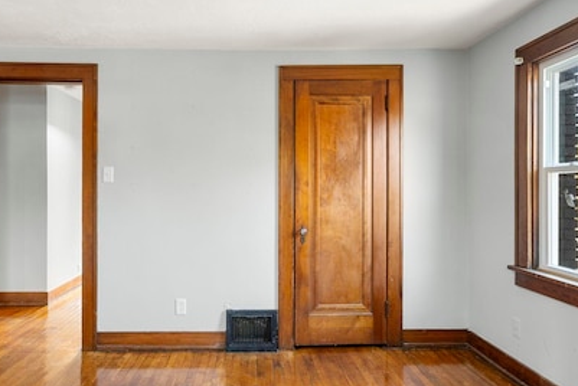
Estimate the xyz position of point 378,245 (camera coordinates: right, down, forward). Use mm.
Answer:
(709, 425, 3940)

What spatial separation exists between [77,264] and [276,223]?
3.52 metres

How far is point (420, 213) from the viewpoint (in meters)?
4.00

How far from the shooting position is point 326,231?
12.8ft

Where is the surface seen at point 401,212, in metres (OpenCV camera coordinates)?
(0.90, 0.16, 3.97)

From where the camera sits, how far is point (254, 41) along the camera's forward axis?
11.9ft

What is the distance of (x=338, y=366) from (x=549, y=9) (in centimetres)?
266

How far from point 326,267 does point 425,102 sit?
1.55 metres

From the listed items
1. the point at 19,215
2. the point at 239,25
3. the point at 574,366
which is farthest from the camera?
the point at 19,215

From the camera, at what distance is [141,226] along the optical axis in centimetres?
379

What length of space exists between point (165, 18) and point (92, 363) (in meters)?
2.49

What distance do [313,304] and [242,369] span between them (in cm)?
81

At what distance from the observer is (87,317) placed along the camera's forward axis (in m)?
3.69

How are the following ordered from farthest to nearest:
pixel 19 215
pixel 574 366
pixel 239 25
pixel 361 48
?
1. pixel 19 215
2. pixel 361 48
3. pixel 239 25
4. pixel 574 366

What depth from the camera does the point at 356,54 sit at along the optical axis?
394 centimetres

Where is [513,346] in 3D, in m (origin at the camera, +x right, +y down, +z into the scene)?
(1.50, 1.03, 3.35)

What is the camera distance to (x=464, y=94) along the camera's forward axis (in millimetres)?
4038

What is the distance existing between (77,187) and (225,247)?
321 cm

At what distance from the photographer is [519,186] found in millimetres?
3292

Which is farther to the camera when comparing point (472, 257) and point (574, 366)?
point (472, 257)

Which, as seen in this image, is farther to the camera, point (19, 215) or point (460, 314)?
point (19, 215)

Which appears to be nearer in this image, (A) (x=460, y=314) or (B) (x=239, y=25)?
(B) (x=239, y=25)

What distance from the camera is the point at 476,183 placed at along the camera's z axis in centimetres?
390
